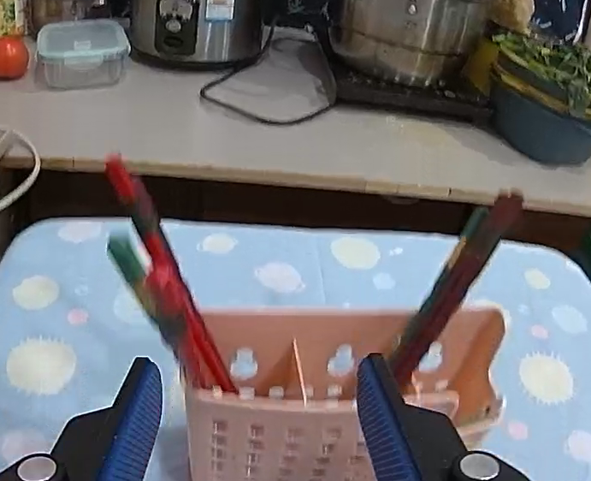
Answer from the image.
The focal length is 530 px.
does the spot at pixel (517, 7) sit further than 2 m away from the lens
no
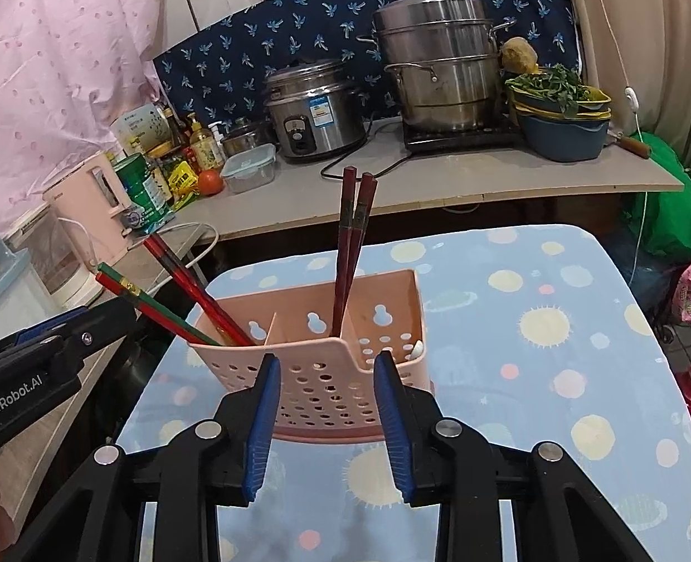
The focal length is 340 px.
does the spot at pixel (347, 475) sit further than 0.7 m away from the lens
no
